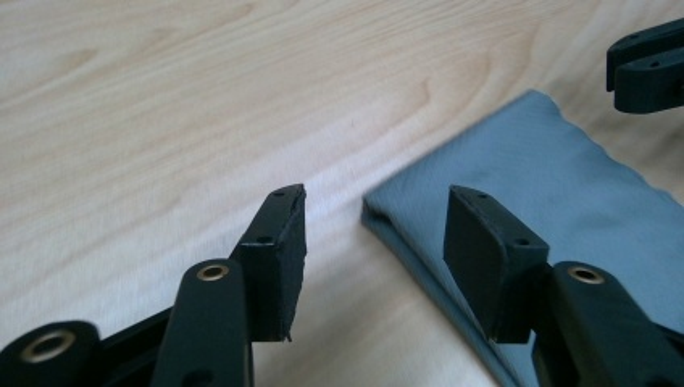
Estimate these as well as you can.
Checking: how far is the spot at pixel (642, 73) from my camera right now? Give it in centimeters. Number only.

14.4

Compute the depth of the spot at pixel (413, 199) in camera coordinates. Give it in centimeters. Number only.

14.3

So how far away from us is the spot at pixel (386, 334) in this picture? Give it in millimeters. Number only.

120

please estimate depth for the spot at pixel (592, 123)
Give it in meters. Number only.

0.188

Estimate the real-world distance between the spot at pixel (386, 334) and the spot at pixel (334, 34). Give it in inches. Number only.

6.2

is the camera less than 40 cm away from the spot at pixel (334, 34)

yes

